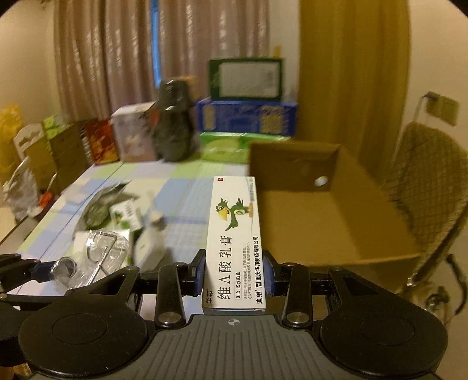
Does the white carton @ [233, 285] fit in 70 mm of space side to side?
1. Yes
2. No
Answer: 1
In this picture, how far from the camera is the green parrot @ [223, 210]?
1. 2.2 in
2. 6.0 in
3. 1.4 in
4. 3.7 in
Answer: 2
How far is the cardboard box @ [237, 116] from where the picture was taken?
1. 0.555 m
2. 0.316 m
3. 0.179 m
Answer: 1
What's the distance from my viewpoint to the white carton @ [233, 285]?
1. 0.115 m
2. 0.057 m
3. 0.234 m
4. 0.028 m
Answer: 1
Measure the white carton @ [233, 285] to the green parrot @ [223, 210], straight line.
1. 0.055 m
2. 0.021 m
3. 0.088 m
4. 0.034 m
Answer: 1
